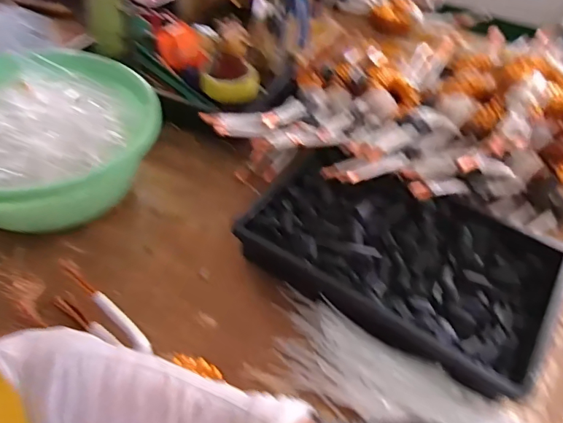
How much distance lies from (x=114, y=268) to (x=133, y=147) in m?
0.159

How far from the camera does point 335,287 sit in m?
0.543

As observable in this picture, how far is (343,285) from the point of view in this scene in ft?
1.795

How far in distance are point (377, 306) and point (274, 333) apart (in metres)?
0.124

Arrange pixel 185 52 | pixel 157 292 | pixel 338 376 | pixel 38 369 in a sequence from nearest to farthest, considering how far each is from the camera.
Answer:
pixel 38 369 < pixel 338 376 < pixel 157 292 < pixel 185 52

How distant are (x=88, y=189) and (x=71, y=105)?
0.158m

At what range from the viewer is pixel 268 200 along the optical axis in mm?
622

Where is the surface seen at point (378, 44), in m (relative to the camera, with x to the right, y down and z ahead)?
(0.225, -0.389, 1.133)

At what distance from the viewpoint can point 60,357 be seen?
1.014 feet

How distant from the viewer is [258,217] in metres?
0.600

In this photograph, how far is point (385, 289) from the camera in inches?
22.99

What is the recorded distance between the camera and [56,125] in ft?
2.099

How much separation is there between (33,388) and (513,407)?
0.478m

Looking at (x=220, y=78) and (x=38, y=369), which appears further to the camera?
(x=220, y=78)

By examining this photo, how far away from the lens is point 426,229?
63.3 cm

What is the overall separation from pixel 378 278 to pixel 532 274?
7.62 inches

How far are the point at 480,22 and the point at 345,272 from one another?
30.28 inches

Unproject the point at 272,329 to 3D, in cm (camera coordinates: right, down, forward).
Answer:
(-1.1, 14.1, 55.7)

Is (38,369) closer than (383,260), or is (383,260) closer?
(38,369)

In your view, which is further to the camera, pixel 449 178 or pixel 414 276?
pixel 449 178

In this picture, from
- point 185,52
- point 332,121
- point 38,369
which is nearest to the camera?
point 38,369

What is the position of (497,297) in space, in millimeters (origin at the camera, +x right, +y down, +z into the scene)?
(267, 108, 595)

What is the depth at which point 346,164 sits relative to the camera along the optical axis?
646mm
